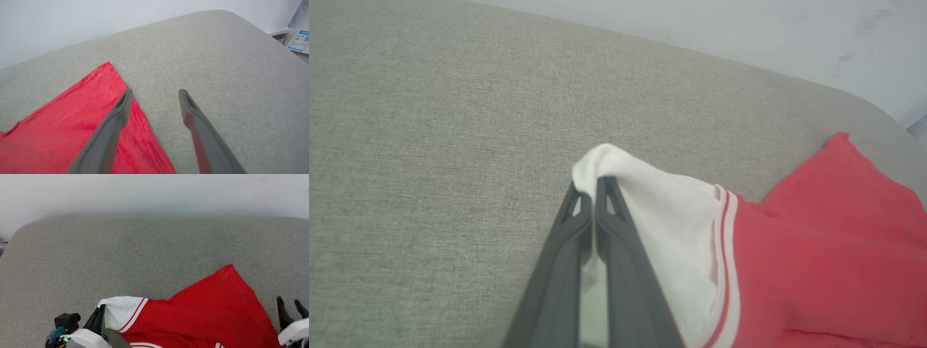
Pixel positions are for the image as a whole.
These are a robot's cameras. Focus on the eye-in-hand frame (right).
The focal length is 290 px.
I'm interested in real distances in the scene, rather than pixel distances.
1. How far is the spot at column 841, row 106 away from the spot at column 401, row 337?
0.589 metres
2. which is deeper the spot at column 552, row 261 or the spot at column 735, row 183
The spot at column 735, row 183
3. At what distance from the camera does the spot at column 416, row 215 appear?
0.154 metres
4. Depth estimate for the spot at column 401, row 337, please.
0.125 metres
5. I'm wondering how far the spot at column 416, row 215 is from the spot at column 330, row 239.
0.040 metres
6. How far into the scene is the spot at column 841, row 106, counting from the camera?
0.453 metres
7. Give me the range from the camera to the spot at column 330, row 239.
0.134 metres
